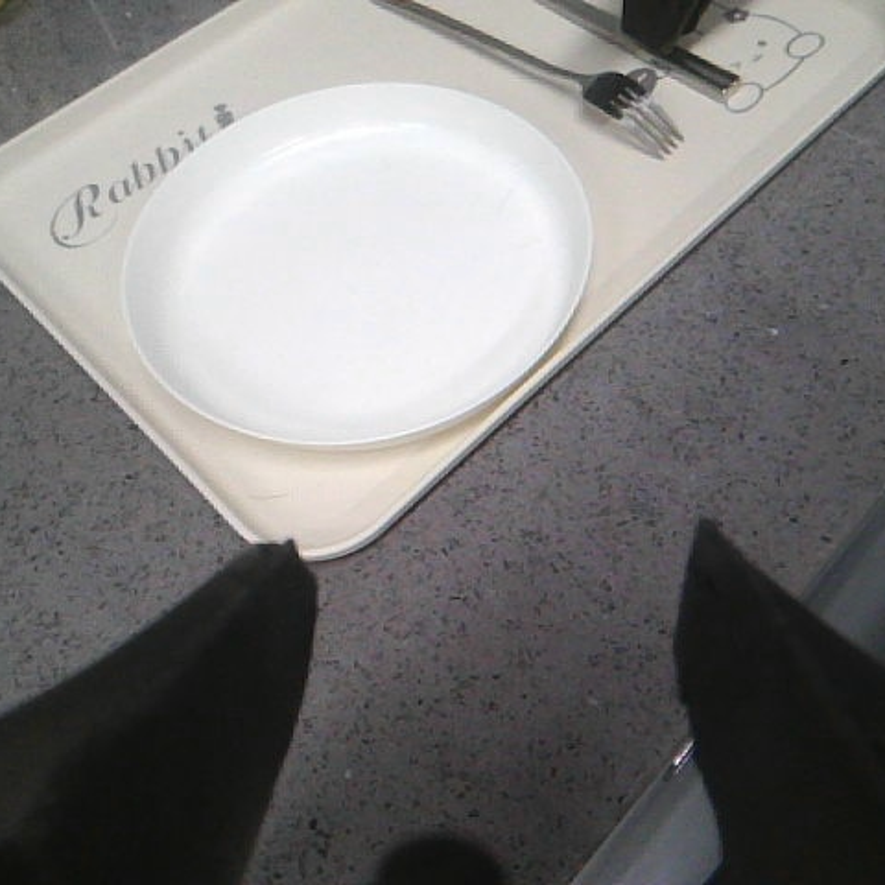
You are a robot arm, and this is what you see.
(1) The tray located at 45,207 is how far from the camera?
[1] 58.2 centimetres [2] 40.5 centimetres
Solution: 2
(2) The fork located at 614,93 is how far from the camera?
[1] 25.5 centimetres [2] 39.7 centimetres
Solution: 2
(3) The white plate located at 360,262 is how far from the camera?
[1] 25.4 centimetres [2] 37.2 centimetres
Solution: 2
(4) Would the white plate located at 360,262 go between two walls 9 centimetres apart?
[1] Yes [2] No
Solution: 2
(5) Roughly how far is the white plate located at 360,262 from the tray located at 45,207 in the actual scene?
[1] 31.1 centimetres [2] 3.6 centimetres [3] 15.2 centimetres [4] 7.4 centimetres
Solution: 3
